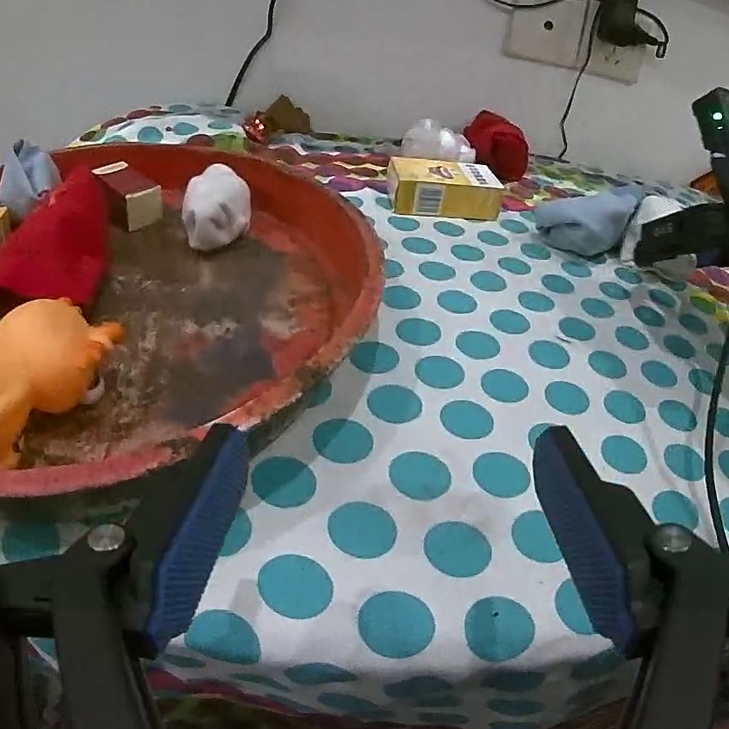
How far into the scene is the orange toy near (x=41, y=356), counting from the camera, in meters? 0.168 m
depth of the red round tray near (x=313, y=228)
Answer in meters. 0.338 m
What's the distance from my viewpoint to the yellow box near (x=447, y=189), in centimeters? 40.1 cm
